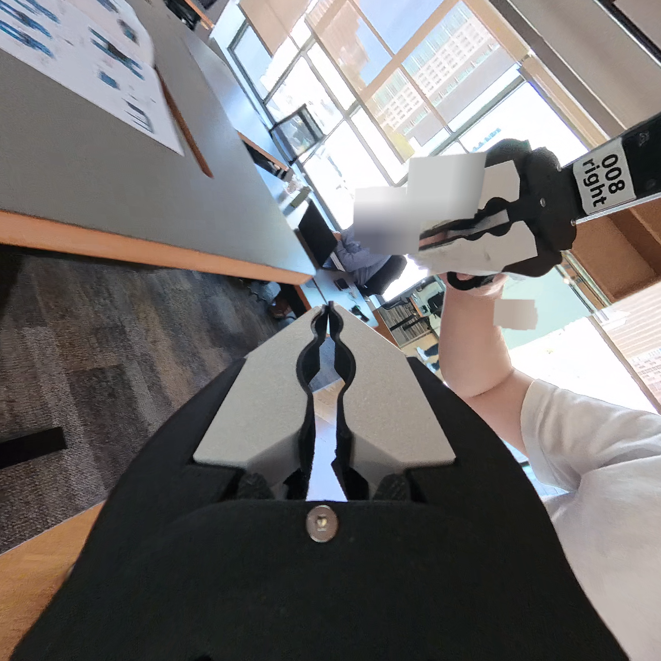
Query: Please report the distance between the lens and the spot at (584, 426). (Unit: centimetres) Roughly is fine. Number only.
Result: 33
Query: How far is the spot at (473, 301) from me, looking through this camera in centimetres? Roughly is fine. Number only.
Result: 30
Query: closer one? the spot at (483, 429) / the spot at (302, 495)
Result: spot at (483, 429)
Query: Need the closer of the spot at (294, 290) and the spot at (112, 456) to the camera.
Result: spot at (112, 456)
